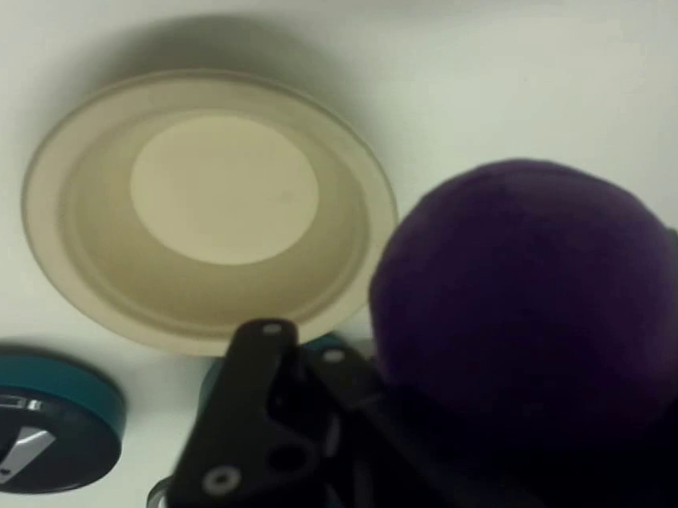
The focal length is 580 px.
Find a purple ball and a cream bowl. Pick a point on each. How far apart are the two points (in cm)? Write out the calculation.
Purple ball: at (533, 272), depth ≈ 9.4 cm
Cream bowl: at (219, 201), depth ≈ 29.0 cm
Offset across the image ≈ 10.8 cm
Depth offset = 29.0 − 9.4 = 19.6 cm
Straight-line distance = √(offset across the image² + depth offset²) = √(10.8² + 19.6²) = 22.4 cm
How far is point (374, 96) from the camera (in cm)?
26.4
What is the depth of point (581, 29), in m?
0.256
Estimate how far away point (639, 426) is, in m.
0.092
